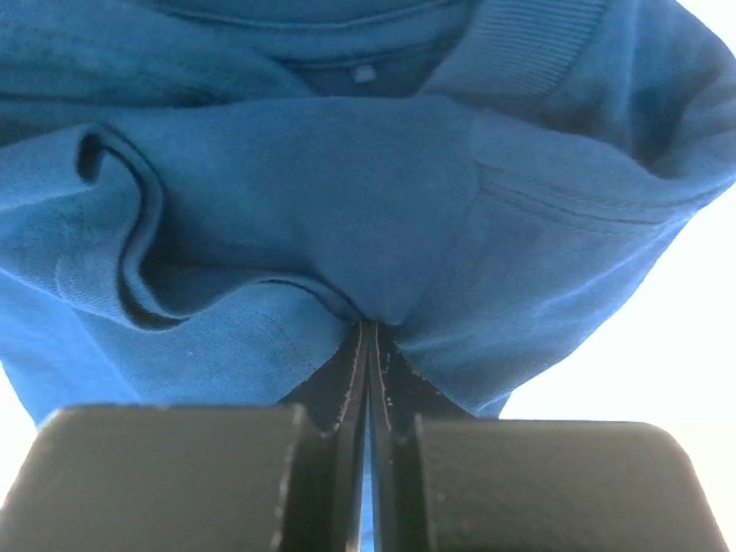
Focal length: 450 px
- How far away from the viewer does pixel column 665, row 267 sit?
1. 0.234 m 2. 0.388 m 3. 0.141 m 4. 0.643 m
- 3.
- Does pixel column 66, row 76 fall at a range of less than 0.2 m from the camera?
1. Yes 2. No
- 1.
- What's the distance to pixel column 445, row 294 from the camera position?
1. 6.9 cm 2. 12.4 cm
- 2.
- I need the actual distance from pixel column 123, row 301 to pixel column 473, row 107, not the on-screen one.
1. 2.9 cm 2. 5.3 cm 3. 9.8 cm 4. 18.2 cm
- 3.
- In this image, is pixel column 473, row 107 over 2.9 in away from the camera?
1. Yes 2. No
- 1.
